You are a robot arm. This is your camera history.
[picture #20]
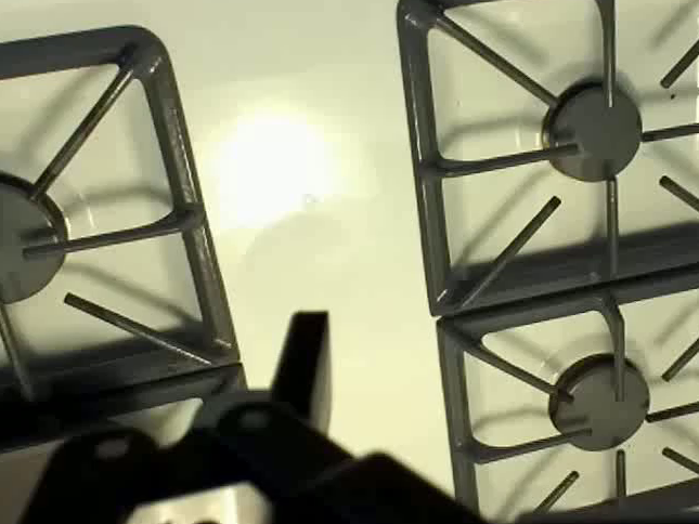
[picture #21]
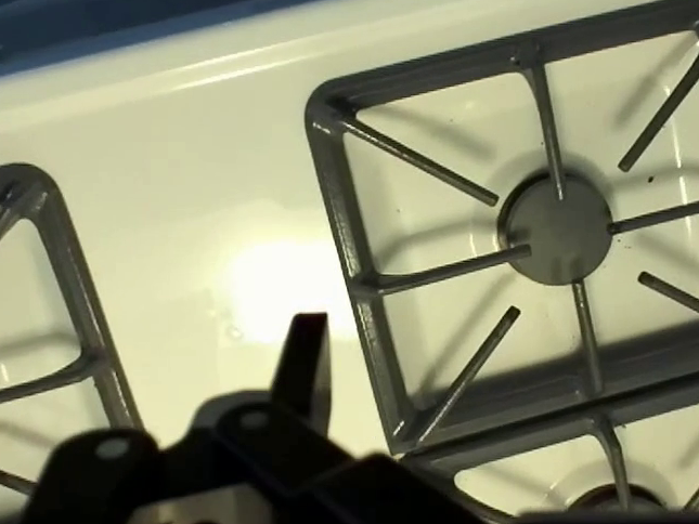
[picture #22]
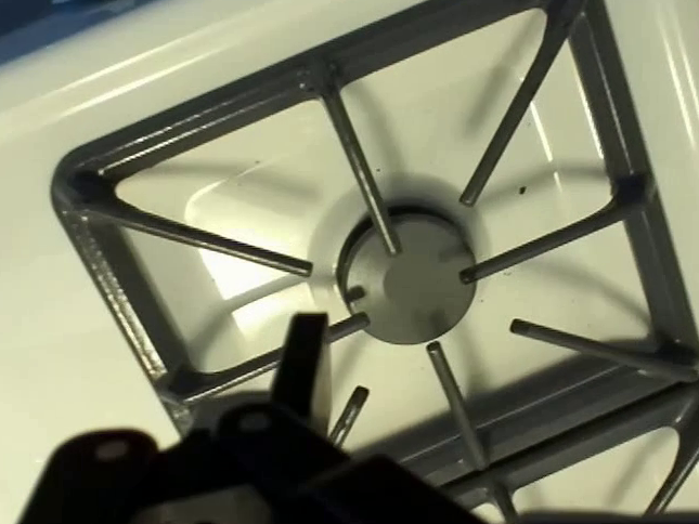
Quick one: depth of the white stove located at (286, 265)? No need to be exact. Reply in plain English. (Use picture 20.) 550 millimetres or so.
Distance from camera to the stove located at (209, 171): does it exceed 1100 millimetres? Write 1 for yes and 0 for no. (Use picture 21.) 0
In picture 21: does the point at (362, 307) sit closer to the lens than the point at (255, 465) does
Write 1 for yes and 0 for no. 0
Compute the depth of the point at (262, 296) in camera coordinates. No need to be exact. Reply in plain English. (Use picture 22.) It's about 412 millimetres away.
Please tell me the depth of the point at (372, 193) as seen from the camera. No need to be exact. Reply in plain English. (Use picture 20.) Roughly 540 millimetres from the viewpoint.
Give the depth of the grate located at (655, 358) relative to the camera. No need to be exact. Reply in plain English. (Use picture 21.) It's roughly 503 millimetres from the lens.
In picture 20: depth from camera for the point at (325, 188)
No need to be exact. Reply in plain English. 533 millimetres.
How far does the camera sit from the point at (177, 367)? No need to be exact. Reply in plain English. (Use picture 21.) Estimated at 488 millimetres.
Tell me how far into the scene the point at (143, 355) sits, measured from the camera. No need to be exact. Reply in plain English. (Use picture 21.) Somewhere near 486 millimetres.
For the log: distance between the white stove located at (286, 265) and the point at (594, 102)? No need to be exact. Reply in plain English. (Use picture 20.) Approximately 239 millimetres.
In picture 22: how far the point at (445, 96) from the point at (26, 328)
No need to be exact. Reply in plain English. Just about 230 millimetres.
